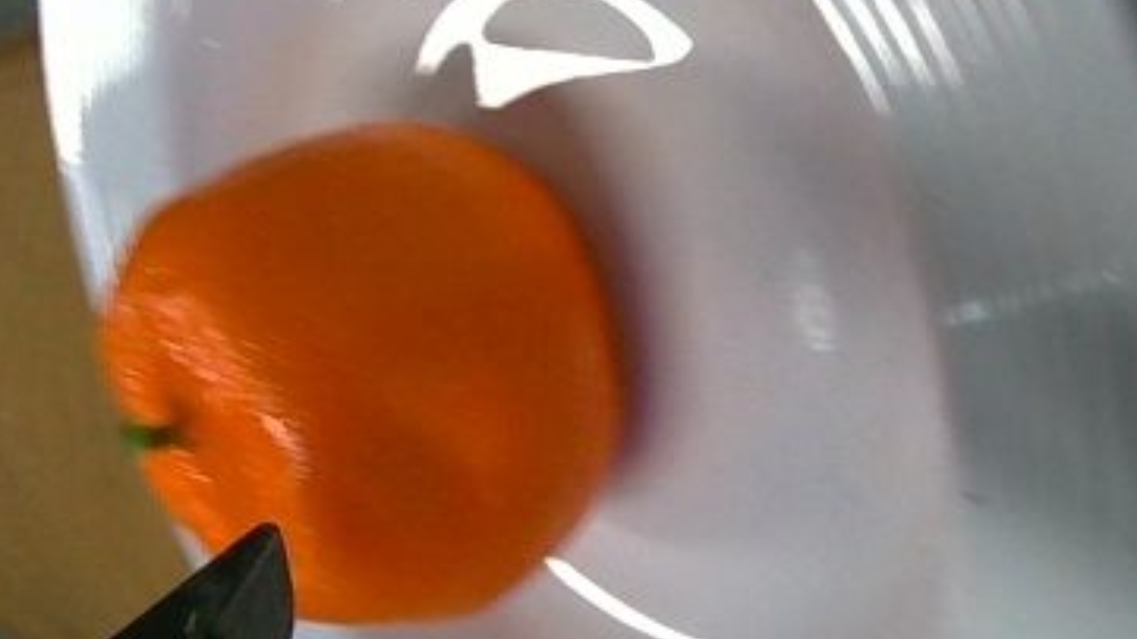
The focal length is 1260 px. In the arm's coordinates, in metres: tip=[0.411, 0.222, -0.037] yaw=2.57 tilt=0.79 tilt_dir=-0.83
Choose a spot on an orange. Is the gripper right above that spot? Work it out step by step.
Orange: pixel (363, 338)
Spot straight below the gripper: (942, 457)
Gap right in the image: about -0.072 m
Gap up in the image: about -0.005 m, ignoring height (the point only appears above the landing spot because of the viewpoint)
Image right, in the arm's axes = (cos(yaw), sin(yaw)) = (cos(2.57), sin(2.57)) = (-0.841, 0.541)
Image up, in the arm's axes = (-sin(yaw), cos(yaw)) = (-0.541, -0.841)
Move = gap right * image right + gap up * image up = -0.072 * (-0.841, 0.541) + (-0.005) * (-0.541, -0.841) = (0.063, -0.035) m
Goal = tip + move = (0.411, 0.222) + (0.063, -0.035) = (0.474, 0.187) m
Distance to move = sqrt(0.063^2 + (-0.035)^2) = 0.072 m
Lined up (within 0.02 m)? 0.072 >= 0.02, so no
